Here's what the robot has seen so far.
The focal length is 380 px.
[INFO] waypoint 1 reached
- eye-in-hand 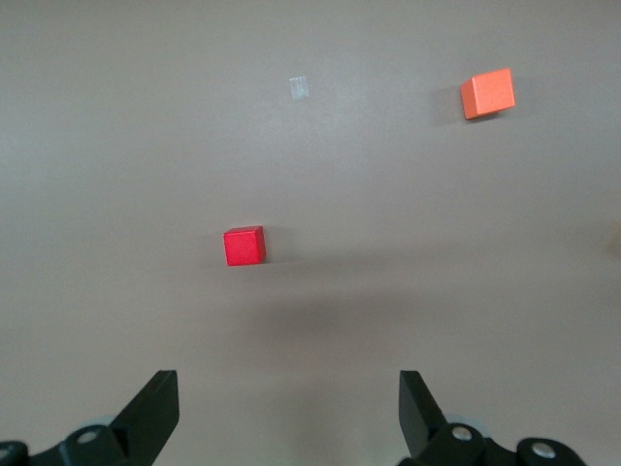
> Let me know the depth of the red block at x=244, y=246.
526 mm
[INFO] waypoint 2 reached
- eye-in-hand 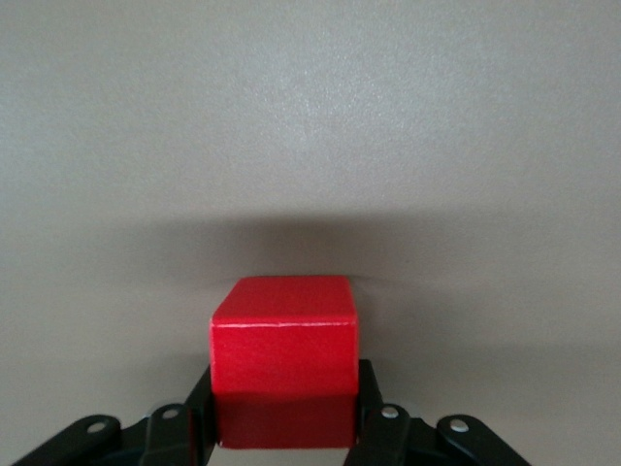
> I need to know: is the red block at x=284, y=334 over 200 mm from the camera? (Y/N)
N
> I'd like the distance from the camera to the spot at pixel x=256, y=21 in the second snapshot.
146 mm
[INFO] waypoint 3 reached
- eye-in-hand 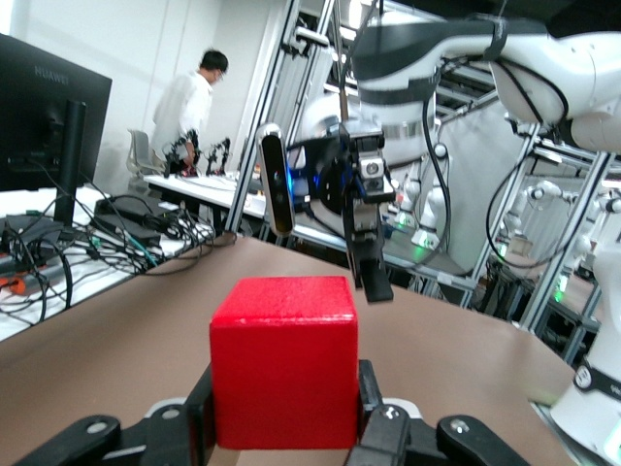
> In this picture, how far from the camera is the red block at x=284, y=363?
114 mm
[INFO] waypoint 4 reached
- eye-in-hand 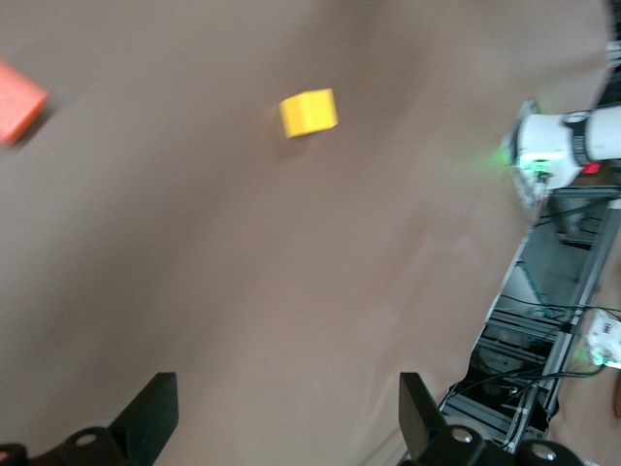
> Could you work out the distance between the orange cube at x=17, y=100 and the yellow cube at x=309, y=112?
315 mm
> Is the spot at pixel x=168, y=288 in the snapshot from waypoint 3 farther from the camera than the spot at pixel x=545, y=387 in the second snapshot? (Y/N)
Y
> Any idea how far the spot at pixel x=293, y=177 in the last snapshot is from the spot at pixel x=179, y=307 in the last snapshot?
238 mm
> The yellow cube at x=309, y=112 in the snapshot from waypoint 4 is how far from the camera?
508 mm
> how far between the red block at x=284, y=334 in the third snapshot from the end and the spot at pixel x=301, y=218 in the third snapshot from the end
57 mm
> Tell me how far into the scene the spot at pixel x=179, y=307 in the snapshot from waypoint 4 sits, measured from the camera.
461 mm
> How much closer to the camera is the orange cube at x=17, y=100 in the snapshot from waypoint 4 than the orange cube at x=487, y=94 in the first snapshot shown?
167 mm
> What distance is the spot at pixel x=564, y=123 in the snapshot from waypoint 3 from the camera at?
546 mm
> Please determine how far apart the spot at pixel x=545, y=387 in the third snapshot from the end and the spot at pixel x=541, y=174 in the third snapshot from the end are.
93 mm
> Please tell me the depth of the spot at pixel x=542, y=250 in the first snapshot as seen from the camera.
561 mm
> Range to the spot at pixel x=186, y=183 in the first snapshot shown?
569 mm
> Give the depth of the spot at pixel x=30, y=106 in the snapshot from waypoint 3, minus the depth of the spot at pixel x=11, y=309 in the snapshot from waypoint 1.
249 mm
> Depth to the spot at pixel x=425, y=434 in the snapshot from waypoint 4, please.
114 mm
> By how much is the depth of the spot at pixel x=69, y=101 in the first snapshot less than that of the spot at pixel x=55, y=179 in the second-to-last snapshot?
448 mm
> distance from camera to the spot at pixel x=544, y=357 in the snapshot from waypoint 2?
163 mm
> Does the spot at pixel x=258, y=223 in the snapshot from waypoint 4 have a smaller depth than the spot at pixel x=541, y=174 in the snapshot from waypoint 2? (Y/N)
N
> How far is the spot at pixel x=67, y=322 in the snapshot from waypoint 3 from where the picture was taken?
628 mm
